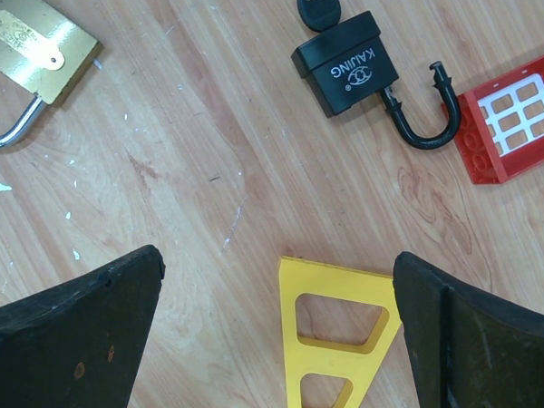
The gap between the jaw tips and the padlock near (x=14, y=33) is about 8.5 inches.
